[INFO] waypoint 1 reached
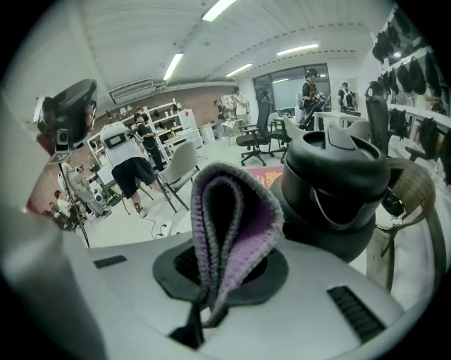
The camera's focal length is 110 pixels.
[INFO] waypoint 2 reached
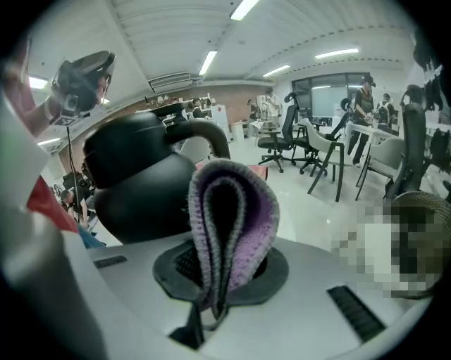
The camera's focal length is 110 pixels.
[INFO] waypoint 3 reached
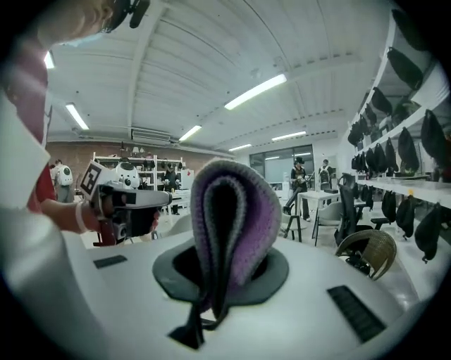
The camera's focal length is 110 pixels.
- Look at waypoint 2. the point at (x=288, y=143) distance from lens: 5 feet
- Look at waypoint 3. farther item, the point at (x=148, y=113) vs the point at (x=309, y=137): the point at (x=309, y=137)
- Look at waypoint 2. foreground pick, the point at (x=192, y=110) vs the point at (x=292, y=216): the point at (x=292, y=216)
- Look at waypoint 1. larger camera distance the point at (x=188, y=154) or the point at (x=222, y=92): the point at (x=222, y=92)
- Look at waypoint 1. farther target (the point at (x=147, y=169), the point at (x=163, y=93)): the point at (x=163, y=93)
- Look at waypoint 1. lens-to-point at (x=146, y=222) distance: 4 feet
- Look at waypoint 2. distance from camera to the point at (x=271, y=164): 6 feet
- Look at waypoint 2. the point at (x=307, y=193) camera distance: 3 feet
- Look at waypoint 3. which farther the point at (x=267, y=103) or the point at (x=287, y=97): the point at (x=267, y=103)
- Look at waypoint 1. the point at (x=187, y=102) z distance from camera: 12 feet
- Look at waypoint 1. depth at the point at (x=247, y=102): 9 feet
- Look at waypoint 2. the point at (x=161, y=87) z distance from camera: 9 feet
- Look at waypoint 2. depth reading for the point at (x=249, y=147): 10 feet
